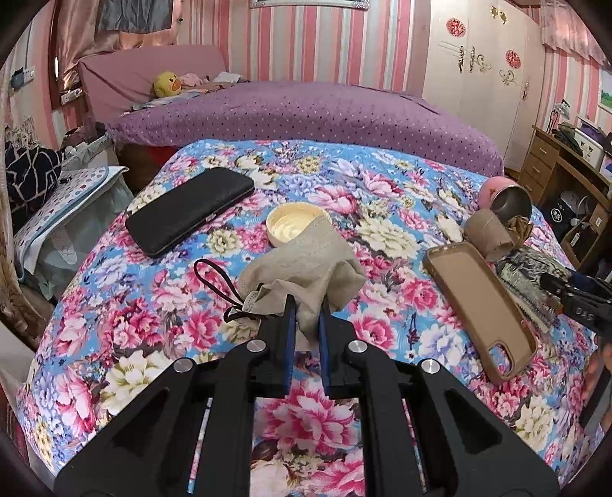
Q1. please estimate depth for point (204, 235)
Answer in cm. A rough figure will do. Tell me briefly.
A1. Maybe 22 centimetres.

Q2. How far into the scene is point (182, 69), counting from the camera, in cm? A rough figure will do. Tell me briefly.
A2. The camera is 150 centimetres from point (182, 69).

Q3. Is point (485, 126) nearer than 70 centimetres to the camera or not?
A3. No

